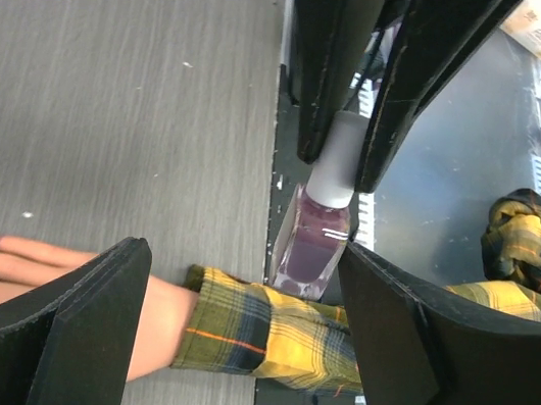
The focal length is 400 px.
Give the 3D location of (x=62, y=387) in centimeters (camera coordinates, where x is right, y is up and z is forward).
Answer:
(-4.3, -3.8, 8.0)

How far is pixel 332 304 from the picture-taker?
0.370m

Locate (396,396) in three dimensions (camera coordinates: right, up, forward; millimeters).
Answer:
(30, -46, 96)

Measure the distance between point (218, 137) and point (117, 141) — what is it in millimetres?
89

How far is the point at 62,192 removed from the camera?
279 millimetres

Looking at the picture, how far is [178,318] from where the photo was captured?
264 millimetres

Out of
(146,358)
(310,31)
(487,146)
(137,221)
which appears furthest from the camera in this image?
(487,146)

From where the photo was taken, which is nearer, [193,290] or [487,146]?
[193,290]

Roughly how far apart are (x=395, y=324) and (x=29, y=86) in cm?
30.0

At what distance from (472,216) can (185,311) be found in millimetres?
411

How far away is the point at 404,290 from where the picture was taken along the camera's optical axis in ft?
0.317

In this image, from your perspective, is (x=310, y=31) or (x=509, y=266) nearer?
(x=310, y=31)

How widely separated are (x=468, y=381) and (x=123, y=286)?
0.093m

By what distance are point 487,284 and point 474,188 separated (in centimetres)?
16.8

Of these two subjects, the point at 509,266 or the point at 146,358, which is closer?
the point at 146,358

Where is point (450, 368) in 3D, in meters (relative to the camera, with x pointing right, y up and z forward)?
(0.031, -0.029, 0.071)

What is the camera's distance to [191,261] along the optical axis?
319 millimetres

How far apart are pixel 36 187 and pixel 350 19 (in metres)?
0.253

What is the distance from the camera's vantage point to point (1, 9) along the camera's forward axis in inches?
11.15

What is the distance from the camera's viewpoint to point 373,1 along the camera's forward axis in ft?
0.382

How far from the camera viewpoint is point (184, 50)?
359mm

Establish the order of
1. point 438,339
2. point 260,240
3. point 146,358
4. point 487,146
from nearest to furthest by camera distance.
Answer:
point 438,339
point 146,358
point 260,240
point 487,146

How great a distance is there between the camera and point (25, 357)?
0.217ft
